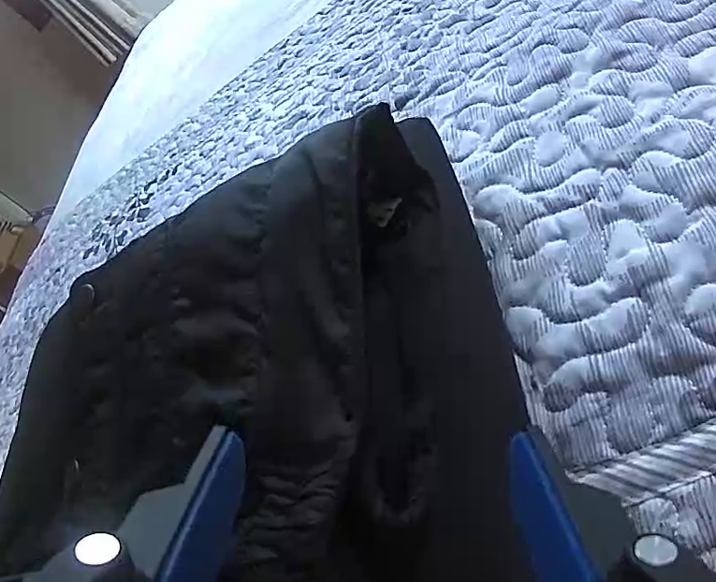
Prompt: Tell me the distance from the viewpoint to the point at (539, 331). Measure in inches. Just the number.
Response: 7.9

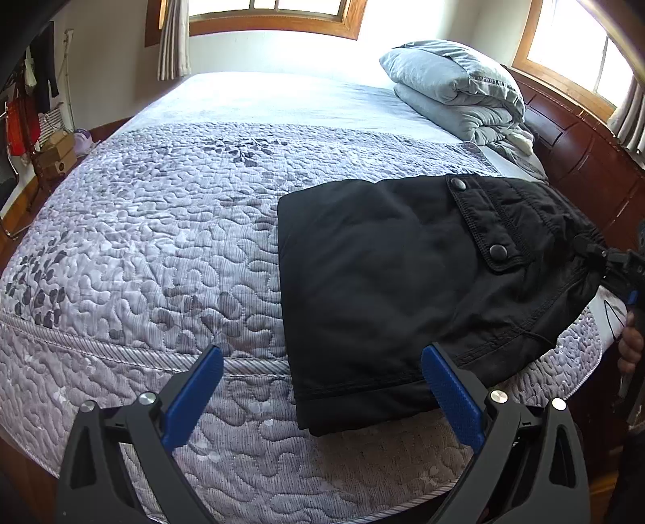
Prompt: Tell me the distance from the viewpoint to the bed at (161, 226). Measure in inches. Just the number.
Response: 9.5

